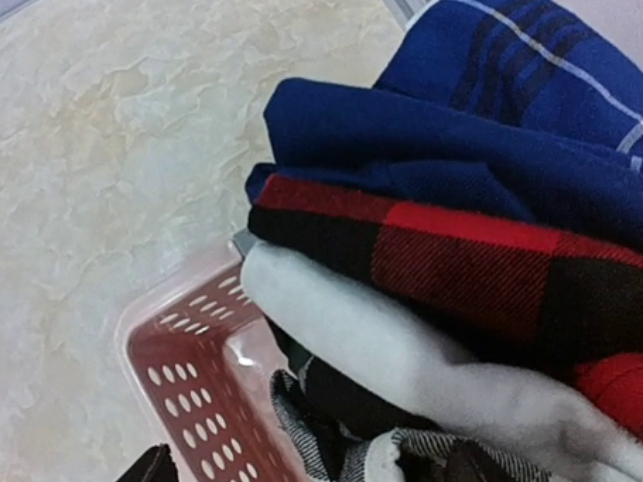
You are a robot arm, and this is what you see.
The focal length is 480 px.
**Does going left move the gripper toward the plain white cloth at (375,338)? True or false?**
false

**Would the red-and-black plaid cloth at (488,267) be described as being to the right of the gripper? True or false?**
true

